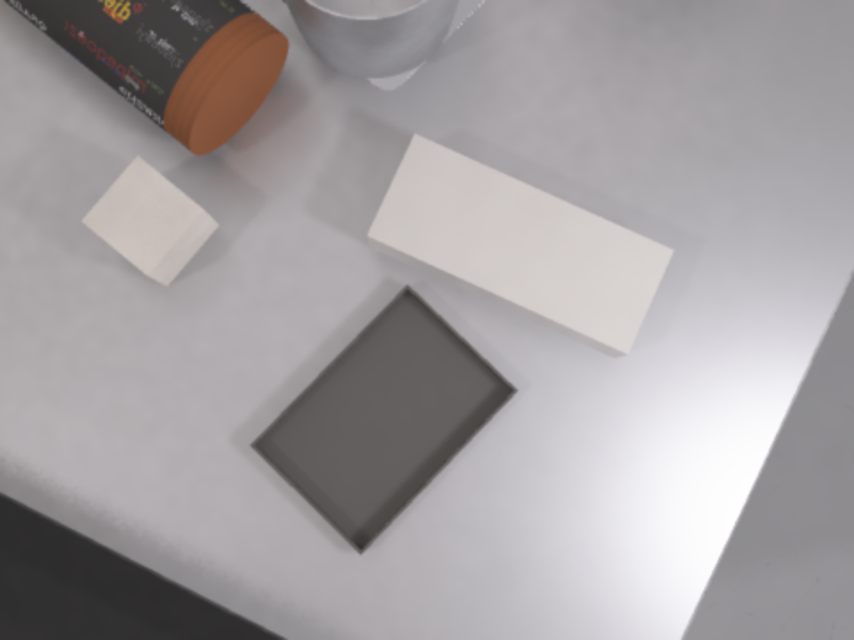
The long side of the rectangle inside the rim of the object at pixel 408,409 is 4 inches.
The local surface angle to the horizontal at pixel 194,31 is 8°.
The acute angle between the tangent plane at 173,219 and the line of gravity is 90°.
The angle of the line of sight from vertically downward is 5°.
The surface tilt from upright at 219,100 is 0°.
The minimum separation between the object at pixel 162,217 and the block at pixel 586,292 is 3 inches.
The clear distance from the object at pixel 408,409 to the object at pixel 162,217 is 3 inches.
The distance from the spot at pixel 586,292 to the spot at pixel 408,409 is 4 inches.
